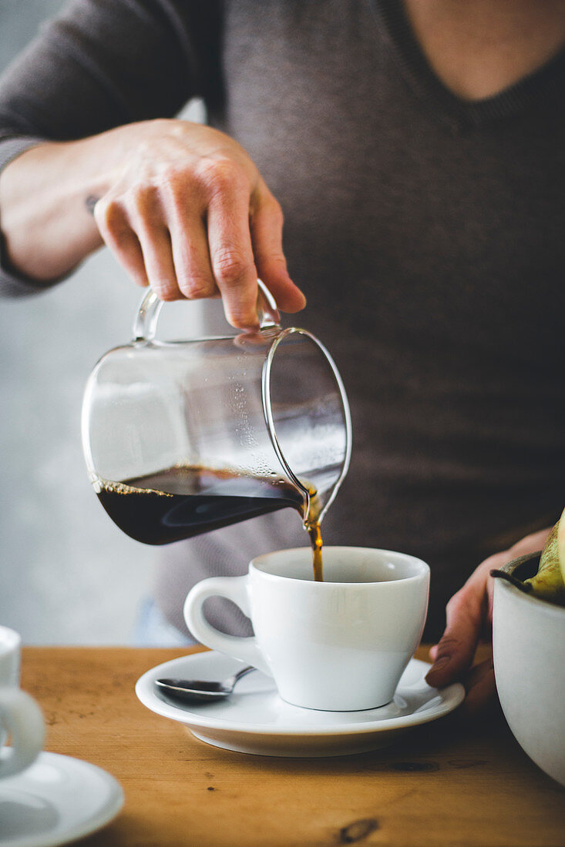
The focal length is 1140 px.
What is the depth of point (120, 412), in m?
0.564
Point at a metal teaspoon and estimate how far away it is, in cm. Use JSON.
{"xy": [201, 687], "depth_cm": 55.9}
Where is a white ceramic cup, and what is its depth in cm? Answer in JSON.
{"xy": [323, 624], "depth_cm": 52.3}
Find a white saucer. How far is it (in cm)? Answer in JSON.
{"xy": [291, 721], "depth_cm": 52.0}
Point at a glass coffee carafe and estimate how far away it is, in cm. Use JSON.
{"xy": [215, 428], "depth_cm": 55.9}
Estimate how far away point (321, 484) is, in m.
0.581
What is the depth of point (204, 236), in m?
0.565
